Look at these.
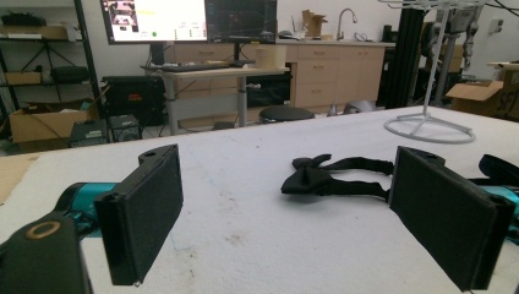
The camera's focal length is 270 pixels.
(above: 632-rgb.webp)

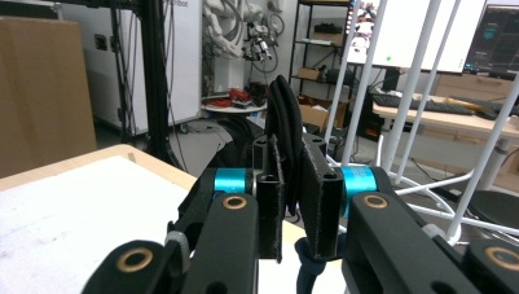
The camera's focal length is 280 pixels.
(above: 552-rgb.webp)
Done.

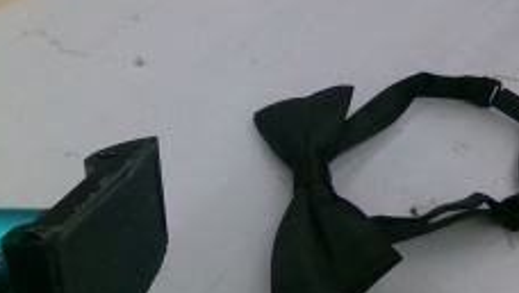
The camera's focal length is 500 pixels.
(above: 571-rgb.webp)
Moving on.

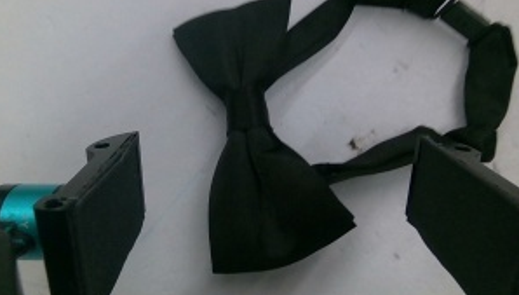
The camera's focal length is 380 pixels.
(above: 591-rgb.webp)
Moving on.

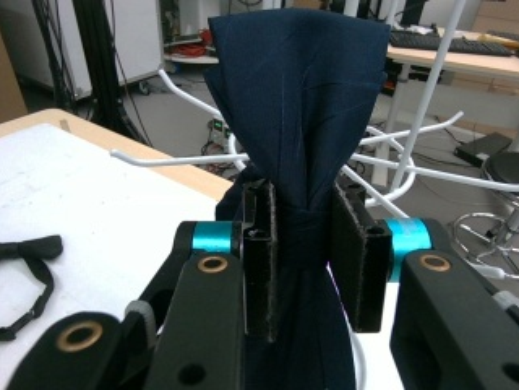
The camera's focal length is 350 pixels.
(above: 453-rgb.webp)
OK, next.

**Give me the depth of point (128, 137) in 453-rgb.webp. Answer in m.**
Estimated at 1.501 m.

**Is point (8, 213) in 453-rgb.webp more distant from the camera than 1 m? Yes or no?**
no

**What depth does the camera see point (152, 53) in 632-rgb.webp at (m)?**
Estimated at 1.673 m.

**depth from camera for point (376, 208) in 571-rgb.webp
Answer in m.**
Around 0.205 m.

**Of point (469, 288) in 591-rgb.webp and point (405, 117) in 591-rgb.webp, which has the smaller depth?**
That's point (469, 288) in 591-rgb.webp.

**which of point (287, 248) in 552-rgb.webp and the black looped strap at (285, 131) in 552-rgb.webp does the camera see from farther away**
My answer is point (287, 248) in 552-rgb.webp.

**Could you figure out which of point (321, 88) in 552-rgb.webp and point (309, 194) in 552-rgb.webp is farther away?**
I think point (321, 88) in 552-rgb.webp.

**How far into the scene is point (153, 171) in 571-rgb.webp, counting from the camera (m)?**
About 0.094 m from the camera.

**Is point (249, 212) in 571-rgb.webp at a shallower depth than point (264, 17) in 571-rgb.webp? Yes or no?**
yes

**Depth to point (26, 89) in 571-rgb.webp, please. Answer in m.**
Close to 0.258 m.

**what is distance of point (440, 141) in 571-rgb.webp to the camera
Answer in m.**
It's roughly 0.218 m from the lens.

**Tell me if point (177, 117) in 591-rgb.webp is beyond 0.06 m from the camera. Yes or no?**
yes

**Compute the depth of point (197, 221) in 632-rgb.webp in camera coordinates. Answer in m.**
About 0.221 m from the camera.

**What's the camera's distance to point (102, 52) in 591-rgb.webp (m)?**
About 0.147 m.

